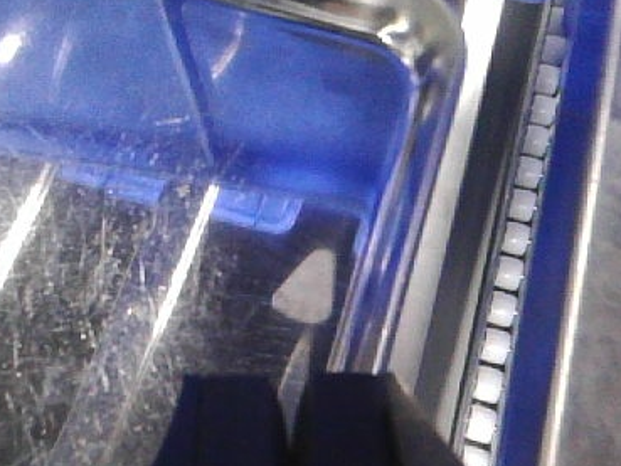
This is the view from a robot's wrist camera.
[request] From where this photo was taken, how far away is the surface at <379, 281>?
[reply] 239 millimeters
[request] Checking: how far is the surface at <228, 263> from my camera right now?
[reply] 234 millimeters
[request] How far away from the viewer does the surface at <182, 338> sit?
[reply] 222 millimeters
